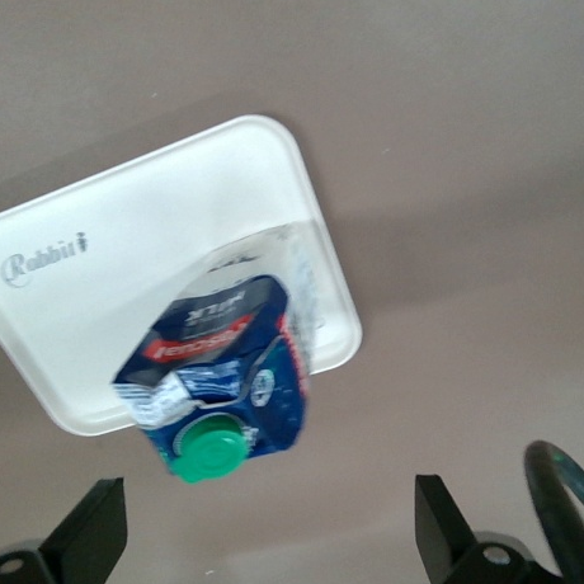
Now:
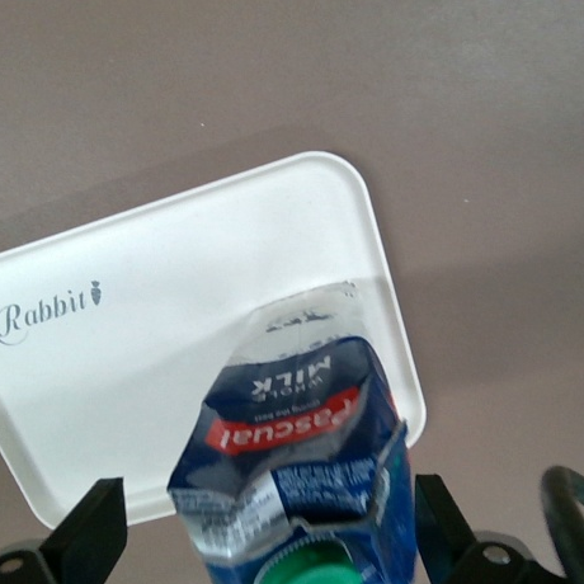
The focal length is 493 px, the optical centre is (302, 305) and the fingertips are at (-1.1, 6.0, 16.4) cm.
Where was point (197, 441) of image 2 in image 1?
[138, 354]
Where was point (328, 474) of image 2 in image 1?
[212, 371]
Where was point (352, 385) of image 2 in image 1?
[248, 312]
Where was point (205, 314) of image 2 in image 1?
[172, 256]
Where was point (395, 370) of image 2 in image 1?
[333, 298]
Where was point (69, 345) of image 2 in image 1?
[65, 286]
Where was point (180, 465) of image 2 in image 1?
[123, 369]
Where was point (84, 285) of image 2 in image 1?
[72, 235]
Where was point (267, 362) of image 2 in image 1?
[202, 296]
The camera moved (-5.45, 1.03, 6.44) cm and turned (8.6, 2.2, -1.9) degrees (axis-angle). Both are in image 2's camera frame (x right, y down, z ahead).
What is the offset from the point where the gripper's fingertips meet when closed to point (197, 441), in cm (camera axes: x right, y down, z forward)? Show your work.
Match in image 1: (138, 354)
Lens distortion: small
With the camera's turn undone = (138, 354) rotated by (-8.6, -2.2, 1.9) degrees = (109, 426)
Parallax in x = 109 - 197 = -88 px
Pixels from centre = 109 - 302 = -193 px
Depth = (focal length * move right - pixels from centre * move ahead) / parallax = (493 * (-5.45) - (-193) * 6.44) / (-88) = (-2686.85 - (-1242.92)) / (-88) = -1443.93 / (-88) = 16.4 cm
Right of the camera = (x - centre x) * depth / focal length = (197 - 302) * 16.4 / 493 = -3.5 cm
Down from the camera = (y - centre y) * depth / focal length = (441 - 305) * 16.4 / 493 = 4.5 cm
Offset = (right, down, depth) - fingertips = (-3.5, 4.5, 16.4) - (-1.1, 6.0, 16.4) = (-2.4, -1.5, 0.0) cm
Would closing now pinch that exact spot? maybe
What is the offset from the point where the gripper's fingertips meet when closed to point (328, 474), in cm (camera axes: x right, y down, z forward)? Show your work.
Match in image 1: (212, 371)
Lens distortion: small
With the camera's turn undone = (212, 371) rotated by (-8.6, -2.2, 1.9) degrees = (186, 446)
Parallax in x = 186 - 328 = -142 px
Pixels from centre = 186 - 302 = -116 px
Depth = (focal length * move right - pixels from centre * move ahead) / parallax = (493 * (-5.45) - (-116) * 6.44) / (-142) = (-2686.85 - (-747.04)) / (-142) = -1939.81 / (-142) = 13.7 cm
Right of the camera = (x - centre x) * depth / focal length = (328 - 302) * 13.7 / 493 = 0.7 cm
Down from the camera = (y - centre y) * depth / focal length = (474 - 305) * 13.7 / 493 = 4.7 cm
Offset = (right, down, depth) - fingertips = (0.7, 4.7, 13.7) - (-1.1, 6.0, 16.4) = (1.8, -1.3, -2.7) cm
Would closing now pinch that exact spot? maybe
